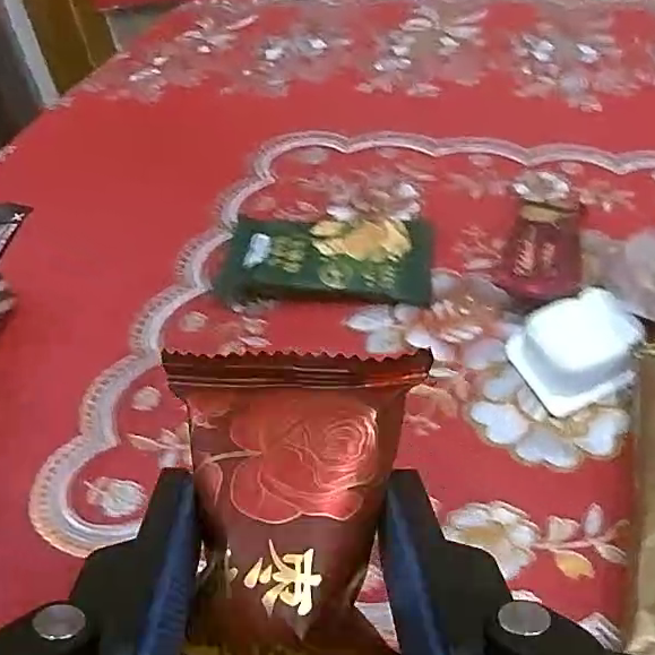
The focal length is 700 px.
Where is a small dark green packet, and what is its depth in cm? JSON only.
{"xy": [275, 258], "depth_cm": 31.7}
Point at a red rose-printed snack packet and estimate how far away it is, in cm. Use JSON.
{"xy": [294, 437], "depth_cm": 11.4}
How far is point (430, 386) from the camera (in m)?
0.262
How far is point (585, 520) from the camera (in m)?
0.207
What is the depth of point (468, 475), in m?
0.230
